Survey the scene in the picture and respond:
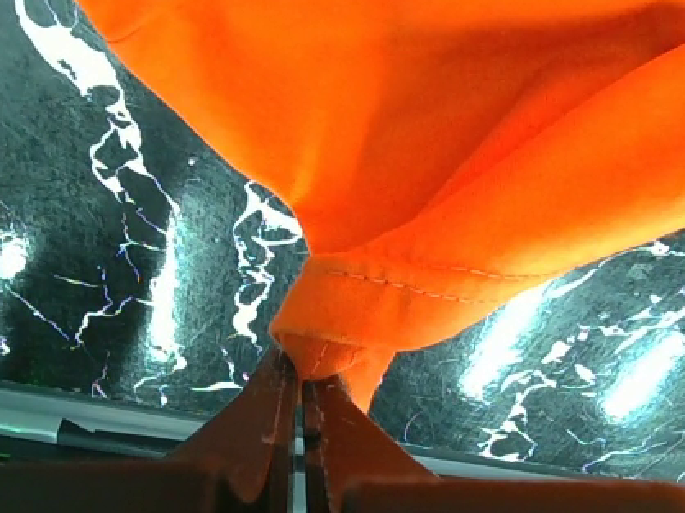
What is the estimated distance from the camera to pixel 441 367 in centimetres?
26.7

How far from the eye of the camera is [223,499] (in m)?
0.038

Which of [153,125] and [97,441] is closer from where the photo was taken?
[153,125]

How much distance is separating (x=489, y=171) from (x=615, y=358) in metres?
0.148

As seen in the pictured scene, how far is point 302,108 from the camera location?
159 mm

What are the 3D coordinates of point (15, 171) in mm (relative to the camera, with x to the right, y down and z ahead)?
(-106, -28, 202)

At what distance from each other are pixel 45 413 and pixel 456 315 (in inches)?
9.78

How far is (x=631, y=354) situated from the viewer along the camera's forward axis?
0.256m

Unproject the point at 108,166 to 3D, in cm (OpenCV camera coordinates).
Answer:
(-7.4, -2.8, 19.9)

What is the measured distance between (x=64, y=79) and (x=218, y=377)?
0.146m

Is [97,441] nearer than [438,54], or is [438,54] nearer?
[438,54]

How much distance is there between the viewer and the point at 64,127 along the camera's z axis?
0.190 m

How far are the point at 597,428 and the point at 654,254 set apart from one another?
0.364 ft

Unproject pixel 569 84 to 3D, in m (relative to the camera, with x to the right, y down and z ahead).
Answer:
(0.052, -0.040, 0.151)

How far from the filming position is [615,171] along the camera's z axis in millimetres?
142

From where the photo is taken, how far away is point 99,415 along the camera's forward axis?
0.306m

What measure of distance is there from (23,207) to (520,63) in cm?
16.4

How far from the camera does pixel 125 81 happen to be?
0.585 feet

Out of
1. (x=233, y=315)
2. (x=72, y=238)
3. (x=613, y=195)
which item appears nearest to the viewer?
(x=613, y=195)

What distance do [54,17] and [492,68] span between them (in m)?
0.113

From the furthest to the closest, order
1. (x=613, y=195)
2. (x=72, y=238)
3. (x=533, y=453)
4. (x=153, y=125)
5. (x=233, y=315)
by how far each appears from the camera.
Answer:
(x=533, y=453) → (x=233, y=315) → (x=72, y=238) → (x=153, y=125) → (x=613, y=195)

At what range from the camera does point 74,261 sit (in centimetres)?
23.0
